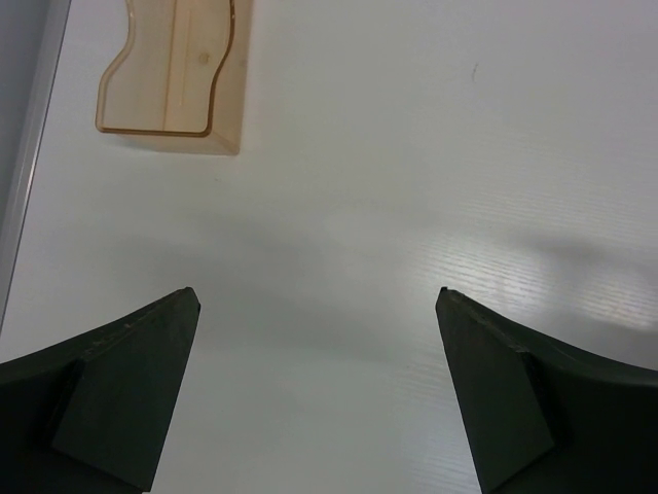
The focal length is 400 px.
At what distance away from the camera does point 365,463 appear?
0.299 meters

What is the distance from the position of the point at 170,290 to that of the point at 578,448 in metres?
0.307

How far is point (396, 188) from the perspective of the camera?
0.301 meters

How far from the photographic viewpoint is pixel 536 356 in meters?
0.081

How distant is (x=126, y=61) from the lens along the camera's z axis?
0.280 metres

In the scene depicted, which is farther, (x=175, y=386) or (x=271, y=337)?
(x=271, y=337)

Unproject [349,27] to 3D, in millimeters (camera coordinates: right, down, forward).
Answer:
(12, -170, 309)

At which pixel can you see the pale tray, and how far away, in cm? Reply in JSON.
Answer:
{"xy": [175, 72], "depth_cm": 32.1}

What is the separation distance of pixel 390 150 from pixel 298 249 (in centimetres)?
10.2

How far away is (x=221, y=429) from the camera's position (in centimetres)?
31.2

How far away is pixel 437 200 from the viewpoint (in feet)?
0.977

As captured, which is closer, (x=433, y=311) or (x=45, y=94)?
(x=433, y=311)

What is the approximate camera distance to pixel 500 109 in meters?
0.294

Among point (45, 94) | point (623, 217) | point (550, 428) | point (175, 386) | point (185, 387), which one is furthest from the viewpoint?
point (45, 94)

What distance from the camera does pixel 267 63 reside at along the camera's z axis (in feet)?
1.036

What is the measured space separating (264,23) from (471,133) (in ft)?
0.601

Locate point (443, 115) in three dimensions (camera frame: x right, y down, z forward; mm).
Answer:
(82, -98, 299)

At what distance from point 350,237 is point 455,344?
0.603ft
